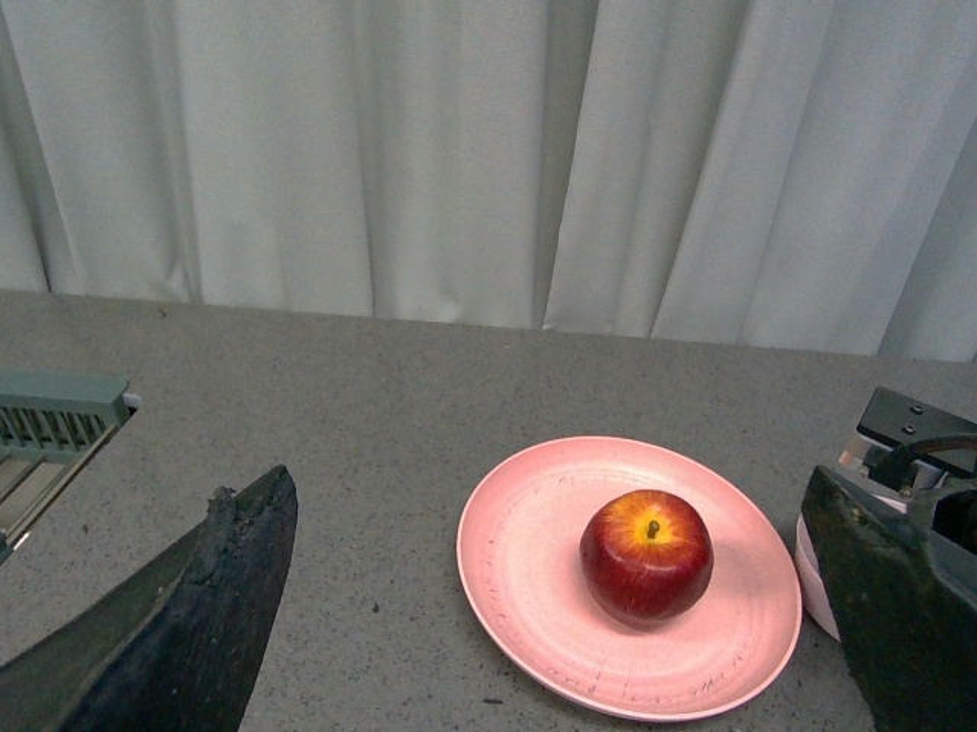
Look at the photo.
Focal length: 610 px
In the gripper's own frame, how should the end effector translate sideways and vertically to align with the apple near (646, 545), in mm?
84 mm right / 199 mm down.
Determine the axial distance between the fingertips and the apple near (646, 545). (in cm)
18.1 cm.
